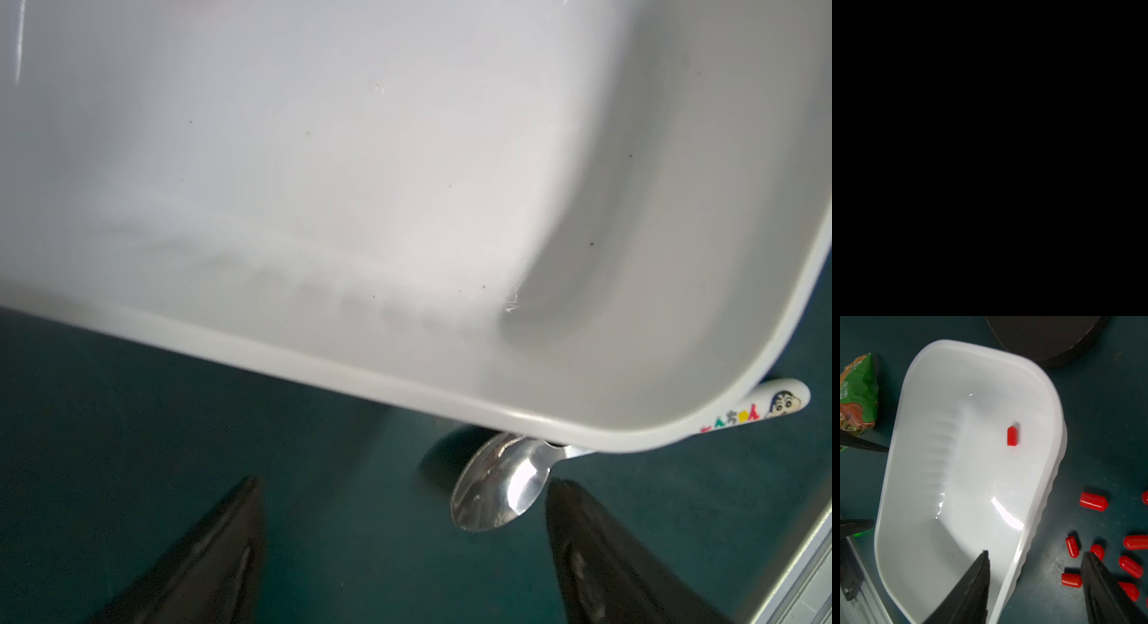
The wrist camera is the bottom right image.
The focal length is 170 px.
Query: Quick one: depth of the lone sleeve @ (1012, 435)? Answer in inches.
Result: 7.4
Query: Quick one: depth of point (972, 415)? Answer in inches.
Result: 9.1
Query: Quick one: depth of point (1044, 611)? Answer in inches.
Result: 7.1
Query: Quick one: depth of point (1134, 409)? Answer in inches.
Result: 5.0
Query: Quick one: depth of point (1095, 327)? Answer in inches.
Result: 5.2
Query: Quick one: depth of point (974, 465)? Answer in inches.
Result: 9.0
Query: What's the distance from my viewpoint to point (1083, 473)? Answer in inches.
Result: 6.0
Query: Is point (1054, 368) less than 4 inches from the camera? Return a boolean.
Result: false
